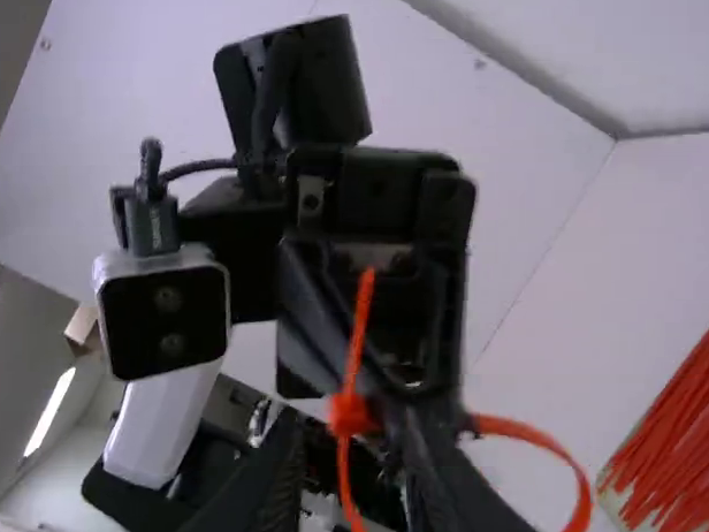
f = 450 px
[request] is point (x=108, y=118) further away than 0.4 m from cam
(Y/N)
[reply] Y
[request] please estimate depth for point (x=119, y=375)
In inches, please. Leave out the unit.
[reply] 6.1
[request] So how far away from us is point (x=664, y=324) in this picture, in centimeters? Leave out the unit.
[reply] 55.6
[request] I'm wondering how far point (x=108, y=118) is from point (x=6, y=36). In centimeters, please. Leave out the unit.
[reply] 20.2
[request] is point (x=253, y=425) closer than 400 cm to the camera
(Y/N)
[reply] Y
